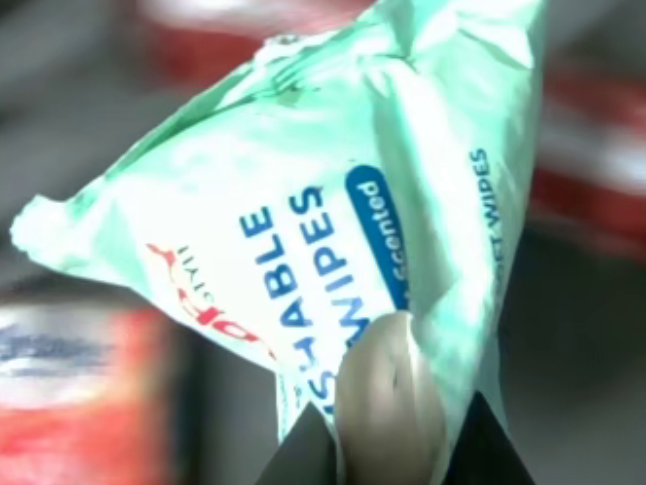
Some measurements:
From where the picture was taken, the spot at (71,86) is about 17.7 centimeters away.
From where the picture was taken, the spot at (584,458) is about 16.9 centimeters away.
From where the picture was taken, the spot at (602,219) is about 16.2 centimeters away.
